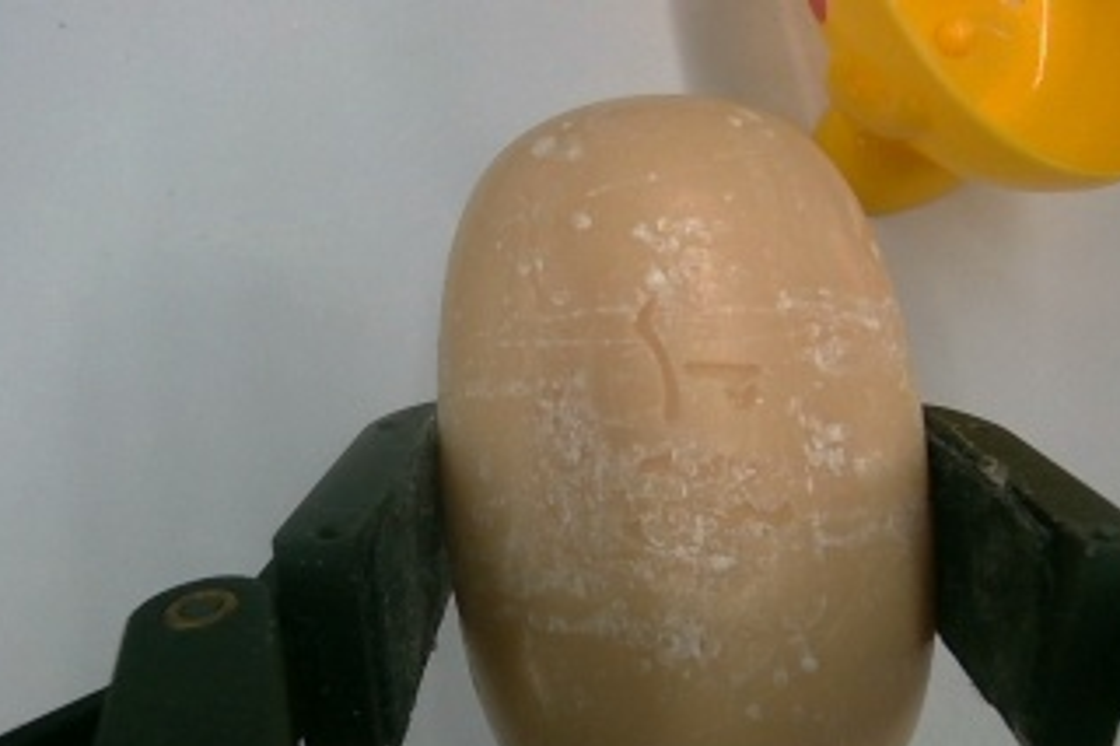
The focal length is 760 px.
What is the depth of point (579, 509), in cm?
7.4
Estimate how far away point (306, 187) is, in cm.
16.4
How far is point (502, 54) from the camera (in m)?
0.172
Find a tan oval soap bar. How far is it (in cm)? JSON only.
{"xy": [684, 422], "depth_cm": 7.3}
